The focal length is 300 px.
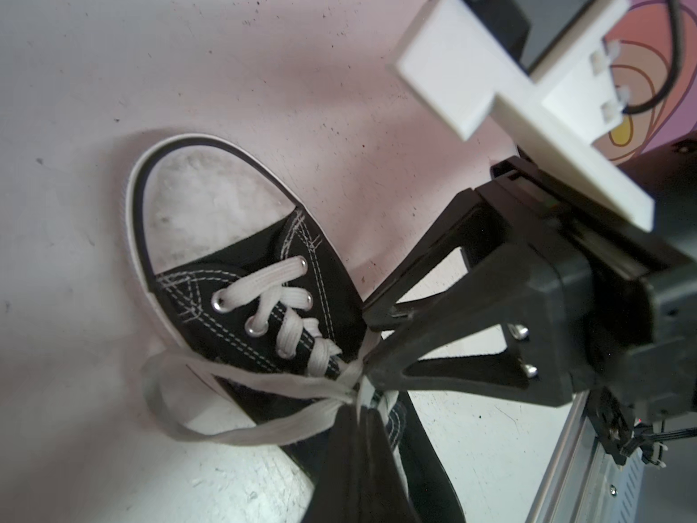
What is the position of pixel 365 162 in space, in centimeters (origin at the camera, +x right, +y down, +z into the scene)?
(1.3, -7.1, 23.0)

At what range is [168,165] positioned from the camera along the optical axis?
0.410ft

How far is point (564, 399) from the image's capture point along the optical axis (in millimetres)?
125

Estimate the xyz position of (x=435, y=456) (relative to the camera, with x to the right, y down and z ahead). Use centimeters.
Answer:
(5.2, 10.9, 18.0)

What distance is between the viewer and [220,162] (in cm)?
13.7

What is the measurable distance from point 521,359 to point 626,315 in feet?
0.152

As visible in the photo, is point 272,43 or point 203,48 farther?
point 272,43

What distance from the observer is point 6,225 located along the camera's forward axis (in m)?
0.123

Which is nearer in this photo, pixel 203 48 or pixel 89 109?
pixel 89 109

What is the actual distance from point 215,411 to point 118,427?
37 millimetres

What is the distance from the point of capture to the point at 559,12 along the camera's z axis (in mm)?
75

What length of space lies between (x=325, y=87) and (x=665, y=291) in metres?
0.223

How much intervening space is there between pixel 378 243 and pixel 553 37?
0.151 m

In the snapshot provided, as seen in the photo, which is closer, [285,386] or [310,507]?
[310,507]

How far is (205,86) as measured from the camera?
177 millimetres

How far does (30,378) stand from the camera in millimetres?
119

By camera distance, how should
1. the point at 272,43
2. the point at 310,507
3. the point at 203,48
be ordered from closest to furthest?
1. the point at 310,507
2. the point at 203,48
3. the point at 272,43

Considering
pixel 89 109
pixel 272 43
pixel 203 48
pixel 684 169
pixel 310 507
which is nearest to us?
pixel 310 507

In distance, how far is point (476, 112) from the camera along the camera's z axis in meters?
0.083

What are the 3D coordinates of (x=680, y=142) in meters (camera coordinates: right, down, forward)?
(0.144, -0.048, 0.125)

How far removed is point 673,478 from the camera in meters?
0.391

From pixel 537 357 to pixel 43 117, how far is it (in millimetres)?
231

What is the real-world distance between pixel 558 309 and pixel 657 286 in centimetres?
2.6
